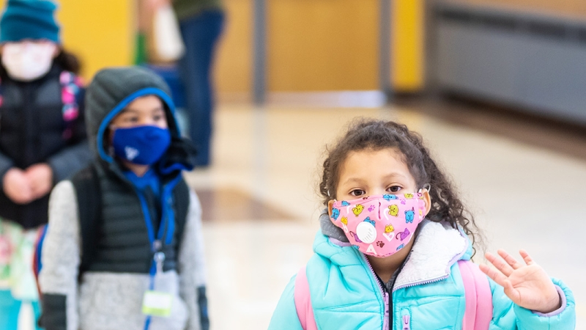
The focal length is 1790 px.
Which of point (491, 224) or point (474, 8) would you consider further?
point (474, 8)

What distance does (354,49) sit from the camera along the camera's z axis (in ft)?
83.8

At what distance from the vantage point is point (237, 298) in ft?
29.3

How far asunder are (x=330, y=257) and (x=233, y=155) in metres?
13.4

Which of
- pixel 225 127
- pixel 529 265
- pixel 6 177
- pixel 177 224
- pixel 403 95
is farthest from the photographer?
pixel 403 95

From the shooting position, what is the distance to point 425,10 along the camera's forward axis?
25.1 metres

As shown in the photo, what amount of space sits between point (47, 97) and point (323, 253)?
3010mm

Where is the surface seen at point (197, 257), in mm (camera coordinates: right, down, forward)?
(-289, 278, 5426)

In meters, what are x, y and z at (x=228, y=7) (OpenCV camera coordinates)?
(-0.86, -2.09, 23.92)

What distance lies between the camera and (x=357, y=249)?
3791 mm

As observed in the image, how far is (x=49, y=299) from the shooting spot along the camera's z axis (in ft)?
16.6

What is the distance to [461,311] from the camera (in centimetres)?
366

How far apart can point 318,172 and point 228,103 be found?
66.2 ft

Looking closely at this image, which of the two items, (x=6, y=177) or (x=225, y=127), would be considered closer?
(x=6, y=177)

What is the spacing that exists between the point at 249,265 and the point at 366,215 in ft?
21.0

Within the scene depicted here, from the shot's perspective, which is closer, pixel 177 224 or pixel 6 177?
pixel 177 224

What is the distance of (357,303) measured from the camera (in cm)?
361

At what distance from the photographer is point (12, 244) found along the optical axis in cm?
668

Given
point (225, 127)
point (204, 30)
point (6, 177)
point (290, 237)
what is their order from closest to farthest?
point (6, 177)
point (290, 237)
point (204, 30)
point (225, 127)

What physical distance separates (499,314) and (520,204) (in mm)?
9347

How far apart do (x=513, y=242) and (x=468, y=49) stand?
41.7 feet

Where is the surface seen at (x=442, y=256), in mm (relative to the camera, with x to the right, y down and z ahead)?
(309, 188, 3703)

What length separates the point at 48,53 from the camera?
22.2 feet
